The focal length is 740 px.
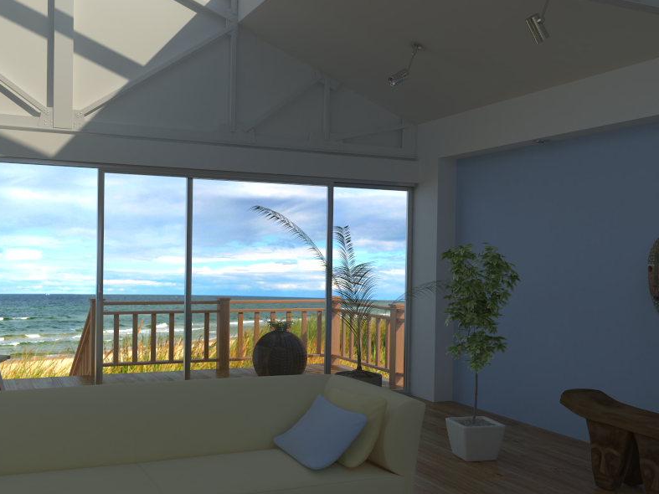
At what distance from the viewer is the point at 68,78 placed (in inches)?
222

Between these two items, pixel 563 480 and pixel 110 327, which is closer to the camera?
pixel 563 480

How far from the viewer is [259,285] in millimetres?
6365

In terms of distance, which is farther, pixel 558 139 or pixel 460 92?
pixel 460 92

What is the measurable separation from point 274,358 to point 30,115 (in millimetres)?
2795

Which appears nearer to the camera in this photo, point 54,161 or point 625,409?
point 625,409

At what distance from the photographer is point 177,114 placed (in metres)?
6.08

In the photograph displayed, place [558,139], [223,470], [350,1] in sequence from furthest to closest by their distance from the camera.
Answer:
[558,139] → [350,1] → [223,470]

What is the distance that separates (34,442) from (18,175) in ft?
30.7

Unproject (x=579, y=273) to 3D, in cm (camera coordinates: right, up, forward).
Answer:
(181, -19, 548)

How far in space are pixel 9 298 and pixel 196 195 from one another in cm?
681

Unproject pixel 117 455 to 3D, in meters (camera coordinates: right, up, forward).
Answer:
(-0.98, -0.96, 3.36)

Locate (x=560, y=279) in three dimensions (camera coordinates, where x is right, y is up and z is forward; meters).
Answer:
(1.73, -0.24, 5.64)

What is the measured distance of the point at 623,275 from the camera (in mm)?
5120

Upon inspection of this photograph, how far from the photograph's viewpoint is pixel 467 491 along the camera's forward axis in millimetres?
4155

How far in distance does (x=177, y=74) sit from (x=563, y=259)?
3.38 meters

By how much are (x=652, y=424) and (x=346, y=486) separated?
183cm

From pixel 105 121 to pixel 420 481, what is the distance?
3.62 m

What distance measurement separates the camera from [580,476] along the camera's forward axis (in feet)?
14.7

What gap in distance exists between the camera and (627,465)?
4.20m

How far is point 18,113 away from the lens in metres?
5.53

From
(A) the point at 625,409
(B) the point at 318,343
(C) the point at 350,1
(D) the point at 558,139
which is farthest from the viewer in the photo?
(B) the point at 318,343

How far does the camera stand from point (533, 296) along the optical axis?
19.3ft
